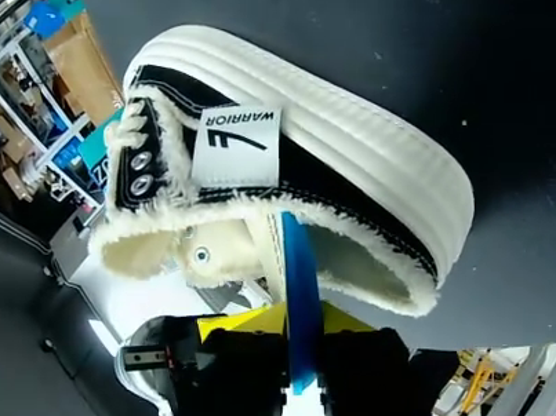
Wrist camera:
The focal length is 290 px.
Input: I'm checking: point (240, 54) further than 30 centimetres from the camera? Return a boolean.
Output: False
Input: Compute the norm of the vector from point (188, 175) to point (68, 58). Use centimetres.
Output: Approx. 82 centimetres.
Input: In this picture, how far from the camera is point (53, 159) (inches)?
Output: Approx. 80 inches.
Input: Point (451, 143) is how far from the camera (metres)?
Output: Approx. 0.09 metres.
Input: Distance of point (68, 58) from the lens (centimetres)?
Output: Approx. 57 centimetres.
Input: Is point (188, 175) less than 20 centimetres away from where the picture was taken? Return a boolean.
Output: True
